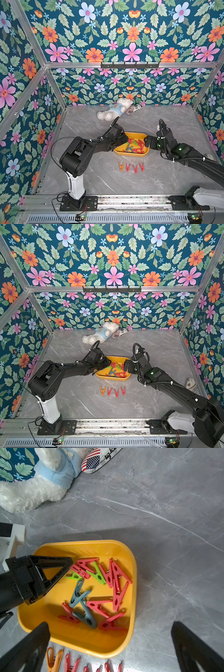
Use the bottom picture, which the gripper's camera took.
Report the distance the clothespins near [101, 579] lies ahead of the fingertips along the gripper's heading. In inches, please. That'd be 6.1 inches.
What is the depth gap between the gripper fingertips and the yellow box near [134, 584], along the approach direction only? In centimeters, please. About 8.3 centimeters along the axis.
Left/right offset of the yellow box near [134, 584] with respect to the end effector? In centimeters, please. About 3.7 centimeters to the right.
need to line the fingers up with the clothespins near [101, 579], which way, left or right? For the clothespins near [101, 579], it's left.
